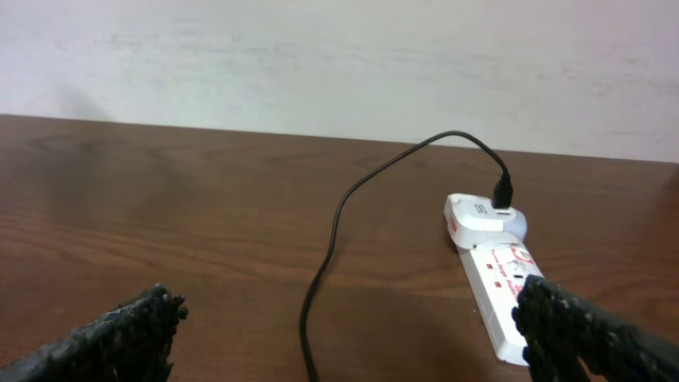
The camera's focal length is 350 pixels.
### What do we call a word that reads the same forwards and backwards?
It is called a palindrome.

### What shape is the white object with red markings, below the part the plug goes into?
It is a long, narrow rectangular bar.

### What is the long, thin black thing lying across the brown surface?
a black cable

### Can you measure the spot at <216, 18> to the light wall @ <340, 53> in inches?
About 7.7 inches

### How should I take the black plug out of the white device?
grip the plug, don't yank the cord

